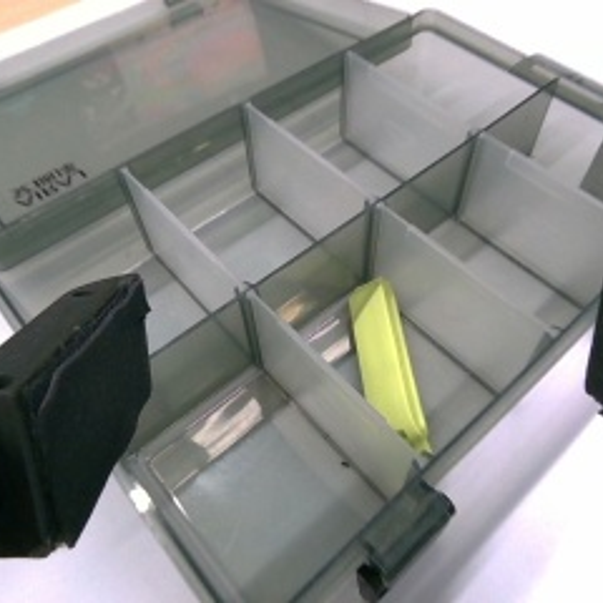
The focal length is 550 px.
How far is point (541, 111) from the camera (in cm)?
20.7
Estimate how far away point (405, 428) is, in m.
0.15
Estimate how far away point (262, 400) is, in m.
0.17
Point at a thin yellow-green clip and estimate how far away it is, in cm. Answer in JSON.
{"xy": [388, 383], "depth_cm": 16.4}
